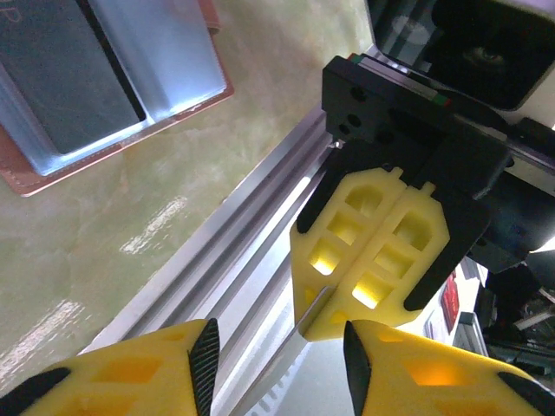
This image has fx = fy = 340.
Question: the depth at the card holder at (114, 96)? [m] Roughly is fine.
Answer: ~0.19 m

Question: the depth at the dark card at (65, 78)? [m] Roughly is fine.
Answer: ~0.17 m

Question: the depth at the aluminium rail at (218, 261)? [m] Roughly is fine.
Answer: ~0.25 m

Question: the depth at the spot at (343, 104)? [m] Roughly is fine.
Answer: ~0.13 m

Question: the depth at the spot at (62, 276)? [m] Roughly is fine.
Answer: ~0.18 m

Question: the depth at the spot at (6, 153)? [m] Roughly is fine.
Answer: ~0.16 m

